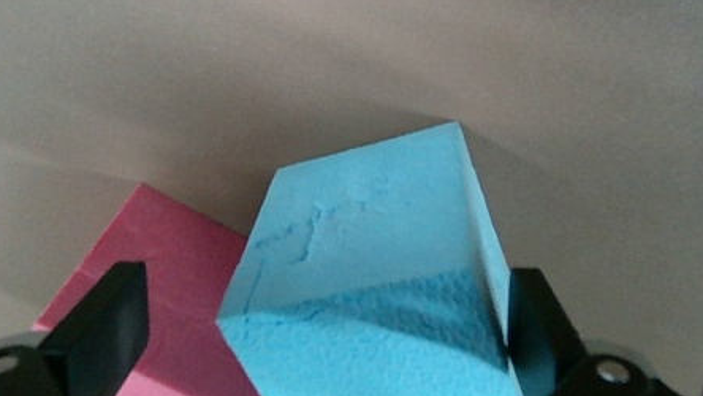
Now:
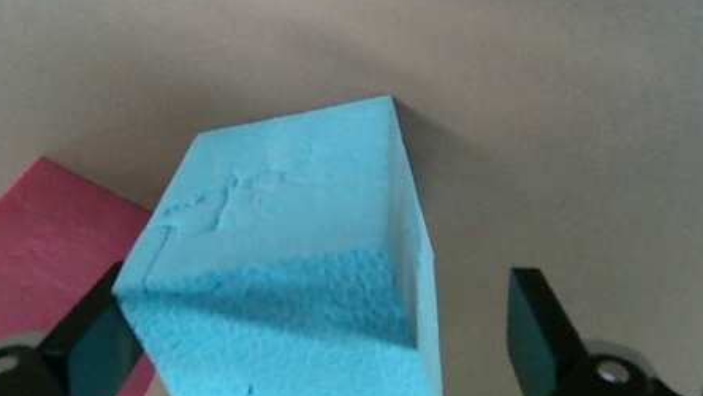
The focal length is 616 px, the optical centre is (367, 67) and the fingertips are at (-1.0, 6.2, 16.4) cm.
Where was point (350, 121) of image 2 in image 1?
[421, 149]
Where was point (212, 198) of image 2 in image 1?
[299, 230]
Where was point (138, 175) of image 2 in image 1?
[227, 199]
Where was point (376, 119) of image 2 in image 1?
[445, 146]
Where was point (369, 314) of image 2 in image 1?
[457, 334]
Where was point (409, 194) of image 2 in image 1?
[483, 216]
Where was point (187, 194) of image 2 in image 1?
[275, 226]
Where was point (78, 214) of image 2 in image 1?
[180, 238]
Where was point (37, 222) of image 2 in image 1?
[145, 246]
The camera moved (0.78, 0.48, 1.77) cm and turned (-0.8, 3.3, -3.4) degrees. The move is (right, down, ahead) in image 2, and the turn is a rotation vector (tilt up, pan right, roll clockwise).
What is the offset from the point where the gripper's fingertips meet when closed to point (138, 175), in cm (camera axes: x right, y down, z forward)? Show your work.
In image 1: (227, 199)
Lens distortion: small
Corrected for the turn = (227, 199) rotated by (0.8, -3.3, 3.4) degrees = (182, 182)
Parallax in x = 182 - 138 = 44 px
Pixels from centre = 182 - 367 = -185 px
Depth = (focal length * move right - pixels from centre * move ahead) / parallax = (616 * 0.78 - (-185) * 1.77) / 44 = (480.48 - (-327.45)) / 44 = 807.93 / 44 = 18.4 cm
Right of the camera = (x - centre x) * depth / focal length = (138 - 367) * 18.4 / 616 = -6.8 cm
Down from the camera = (y - centre y) * depth / focal length = (175 - 67) * 18.4 / 616 = 3.2 cm
Offset = (right, down, depth) - fingertips = (-6.8, 3.2, 18.4) - (-1.0, 6.2, 16.4) = (-5.8, -3.0, 2.0) cm
Is that point where the fingertips would close? no
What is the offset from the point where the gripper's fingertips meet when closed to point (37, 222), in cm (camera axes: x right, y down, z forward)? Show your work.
In image 1: (145, 246)
Lens distortion: small
Corrected for the turn = (145, 246) rotated by (0.8, -3.3, 3.4) degrees = (95, 226)
Parallax in x = 95 - 37 = 58 px
Pixels from centre = 95 - 367 = -272 px
Depth = (focal length * move right - pixels from centre * move ahead) / parallax = (616 * 0.78 - (-272) * 1.77) / 58 = (480.48 - (-481.44)) / 58 = 961.92 / 58 = 16.6 cm
Right of the camera = (x - centre x) * depth / focal length = (37 - 367) * 16.6 / 616 = -8.9 cm
Down from the camera = (y - centre y) * depth / focal length = (222 - 67) * 16.6 / 616 = 4.2 cm
Offset = (right, down, depth) - fingertips = (-8.9, 4.2, 16.6) - (-1.0, 6.2, 16.4) = (-7.9, -2.0, 0.2) cm
Is that point where the fingertips would close? no
